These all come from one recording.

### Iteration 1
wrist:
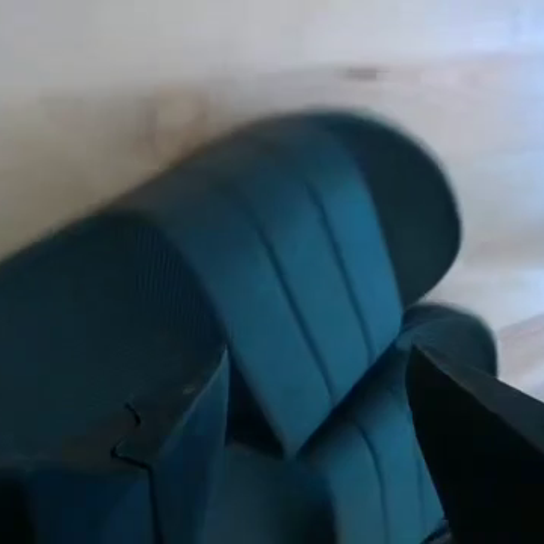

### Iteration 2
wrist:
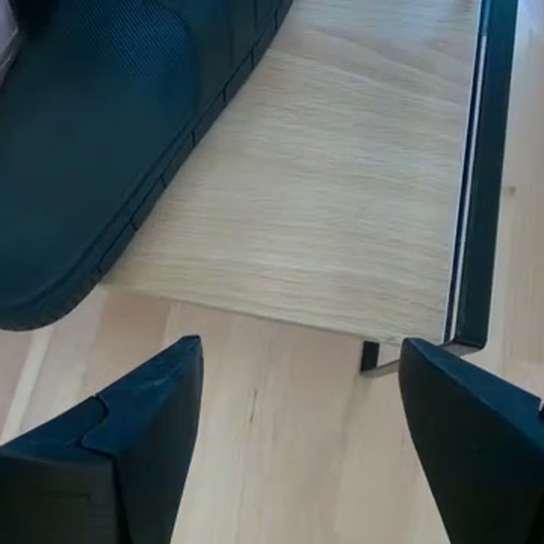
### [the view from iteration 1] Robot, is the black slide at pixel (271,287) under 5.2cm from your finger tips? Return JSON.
{"estimate": true}

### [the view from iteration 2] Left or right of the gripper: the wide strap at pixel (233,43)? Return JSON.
{"estimate": "left"}

